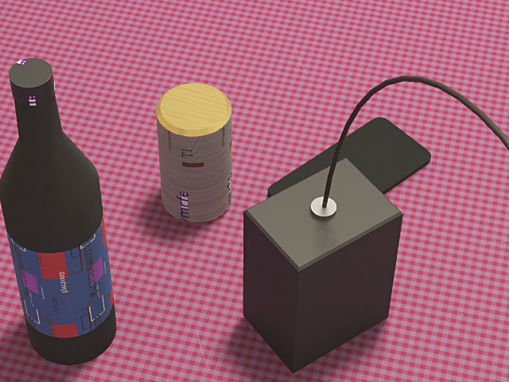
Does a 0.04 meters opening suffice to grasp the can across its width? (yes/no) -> No.
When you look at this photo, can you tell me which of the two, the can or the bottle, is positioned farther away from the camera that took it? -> The can.
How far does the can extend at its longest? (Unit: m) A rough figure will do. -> Approximately 0.13 meters.
